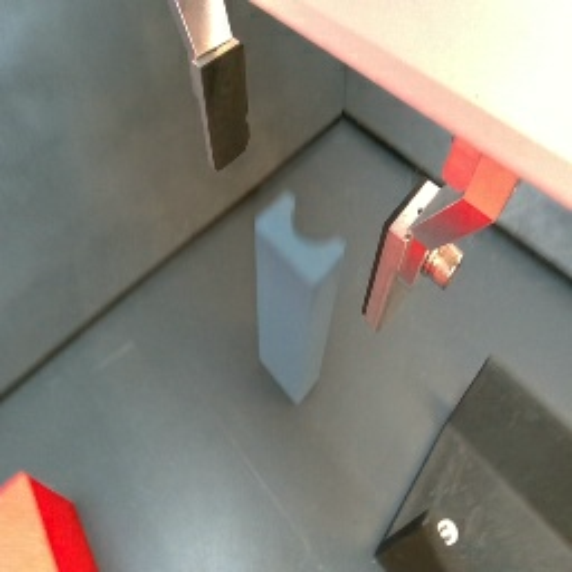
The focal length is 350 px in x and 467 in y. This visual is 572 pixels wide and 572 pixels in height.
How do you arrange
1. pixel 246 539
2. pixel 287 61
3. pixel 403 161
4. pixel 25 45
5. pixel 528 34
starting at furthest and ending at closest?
pixel 403 161 > pixel 287 61 > pixel 25 45 > pixel 246 539 > pixel 528 34

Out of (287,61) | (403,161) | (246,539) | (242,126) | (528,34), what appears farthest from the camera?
(403,161)

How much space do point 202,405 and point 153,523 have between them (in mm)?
57

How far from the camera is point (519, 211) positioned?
0.936ft

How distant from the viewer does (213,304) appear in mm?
262

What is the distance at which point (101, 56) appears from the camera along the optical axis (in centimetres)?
24.0

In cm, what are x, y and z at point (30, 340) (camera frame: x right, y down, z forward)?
(-16.3, 2.7, 22.6)

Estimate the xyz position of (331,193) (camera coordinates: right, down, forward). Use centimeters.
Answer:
(4.8, -6.4, 31.9)

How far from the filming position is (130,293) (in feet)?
0.87

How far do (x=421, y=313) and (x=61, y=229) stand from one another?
0.26m

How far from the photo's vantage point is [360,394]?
233mm

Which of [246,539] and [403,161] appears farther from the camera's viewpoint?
[403,161]

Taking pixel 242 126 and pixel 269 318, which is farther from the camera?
pixel 269 318

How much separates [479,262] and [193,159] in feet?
0.79

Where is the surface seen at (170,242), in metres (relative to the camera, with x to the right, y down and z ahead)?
(-0.085, -0.026, 0.272)

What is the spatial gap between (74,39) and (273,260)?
189 mm

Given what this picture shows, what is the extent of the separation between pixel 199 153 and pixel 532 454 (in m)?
0.27

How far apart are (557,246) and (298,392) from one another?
227 mm

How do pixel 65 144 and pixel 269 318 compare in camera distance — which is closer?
pixel 269 318

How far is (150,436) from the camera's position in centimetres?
21.7

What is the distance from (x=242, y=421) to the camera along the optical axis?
22.3 cm

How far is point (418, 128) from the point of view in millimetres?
325

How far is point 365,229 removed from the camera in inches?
11.82
